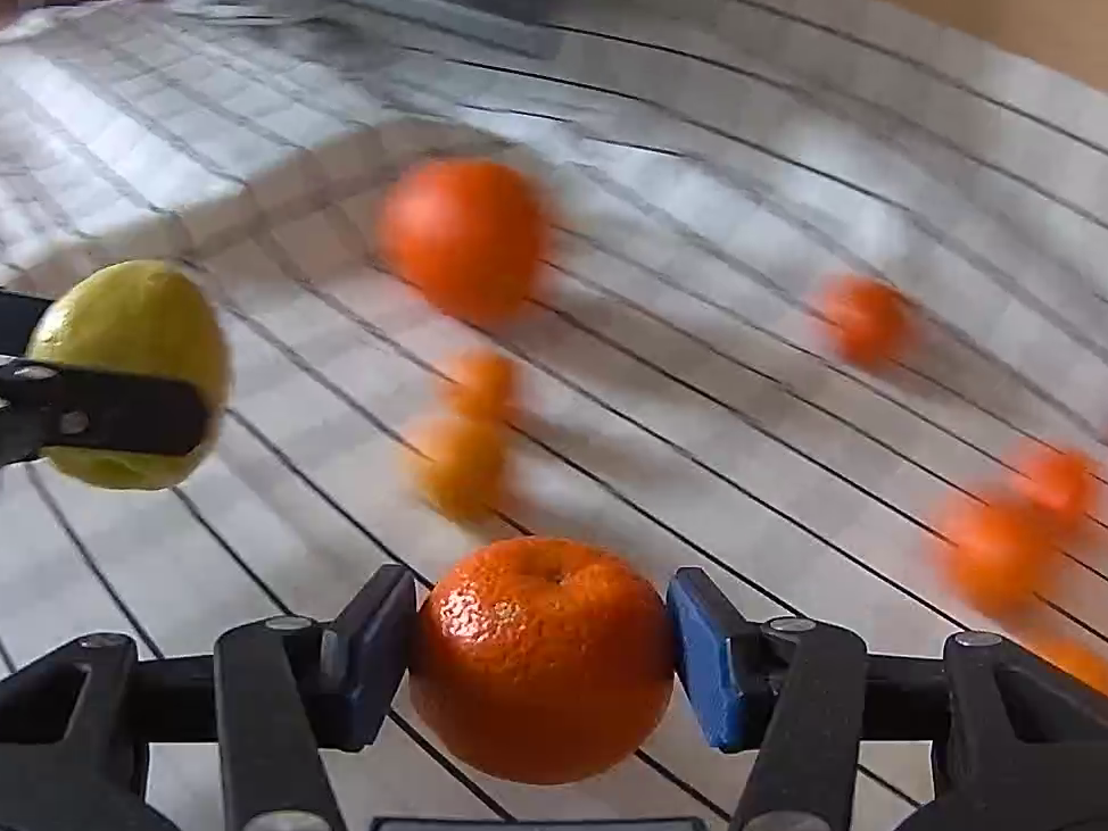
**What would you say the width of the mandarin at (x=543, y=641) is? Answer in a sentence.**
A grasp on the mandarin at (x=543, y=641) requires a jaw opening of about 38 millimeters.

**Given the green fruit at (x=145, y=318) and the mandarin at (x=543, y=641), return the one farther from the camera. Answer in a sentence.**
Comparing how far the green fruit at (x=145, y=318) and the mandarin at (x=543, y=641) are from the camera, the farther is the green fruit.

